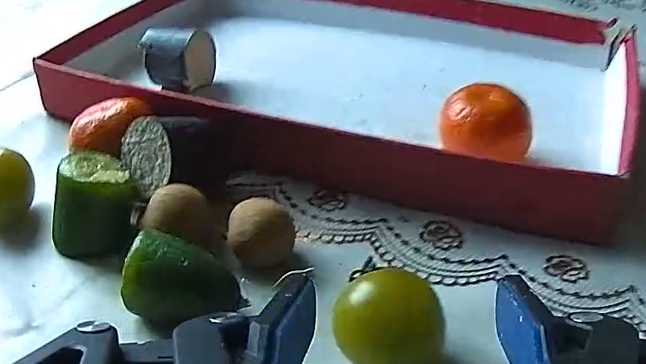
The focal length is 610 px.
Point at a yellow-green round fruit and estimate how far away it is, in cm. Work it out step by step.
Position in the image: (386, 319)
Edges: (337, 343), (440, 308)
Size in the image = sqrt((440 - 337)^2 + (343 - 308)^2) = 109 px
Physical size: about 3.3 cm
Depth = focal length * physical size / size in the image = 610 * 3.3 / 109 = 18.5 cm
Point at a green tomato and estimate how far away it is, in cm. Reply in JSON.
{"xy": [1, 180], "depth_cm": 21.7}
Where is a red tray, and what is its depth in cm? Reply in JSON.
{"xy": [332, 82], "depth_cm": 35.6}
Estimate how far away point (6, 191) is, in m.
0.218
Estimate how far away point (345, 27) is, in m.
0.430
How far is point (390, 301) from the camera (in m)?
0.175
